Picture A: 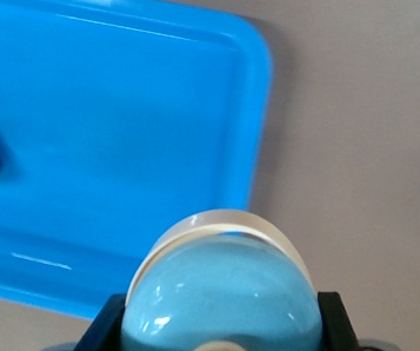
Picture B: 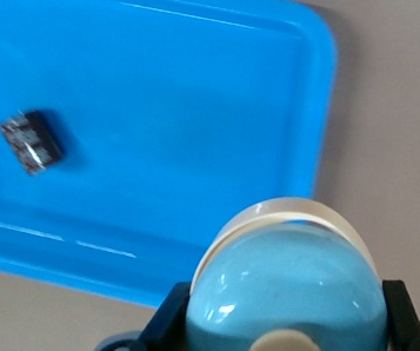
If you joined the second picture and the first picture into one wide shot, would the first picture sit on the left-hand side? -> no
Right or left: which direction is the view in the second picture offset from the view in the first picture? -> left
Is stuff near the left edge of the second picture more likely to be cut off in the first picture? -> yes
